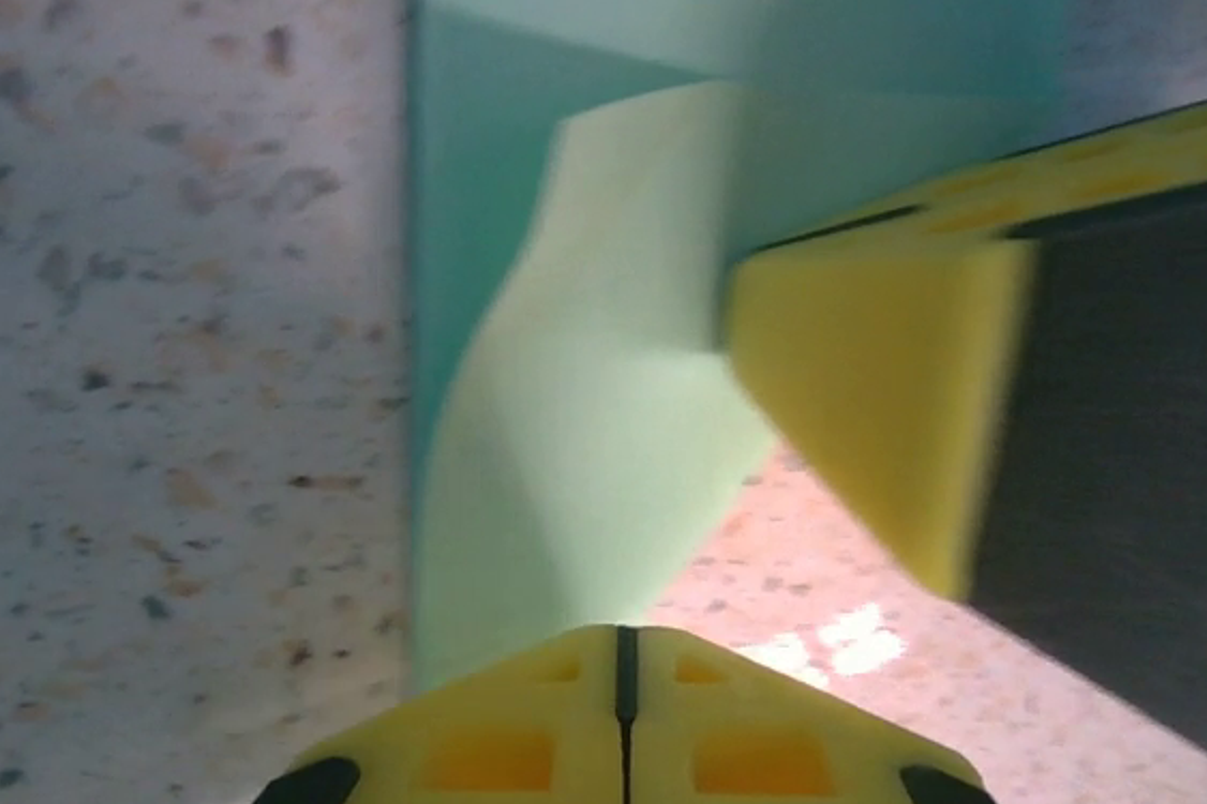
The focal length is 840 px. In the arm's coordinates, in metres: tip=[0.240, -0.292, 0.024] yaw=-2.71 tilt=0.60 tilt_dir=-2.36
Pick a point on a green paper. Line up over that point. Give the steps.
Green paper: pixel (575, 386)
Going straight down, the gripper lands at: (570, 612)
Offset right in the image: about 0.001 m
Offset up in the image: about 0.029 m
Image right, in the arm's axes = (cos(yaw), sin(yaw)) = (cos(-2.71), sin(-2.71)) = (-0.908, -0.418)
Image up, in the arm's axes = (-sin(yaw), cos(yaw)) = (0.418, -0.908)
Move = offset right * image right + offset up * image up = 0.001 * (-0.908, -0.418) + 0.029 * (0.418, -0.908) = (0.011, -0.027) m
Goal = tip + move = (0.240, -0.292) + (0.011, -0.027) = (0.251, -0.319) m
Distance to move = sqrt(0.011^2 + (-0.027)^2) = 0.029 m
Lined up before moving (within 0.02 m)? 0.029 >= 0.02, so no
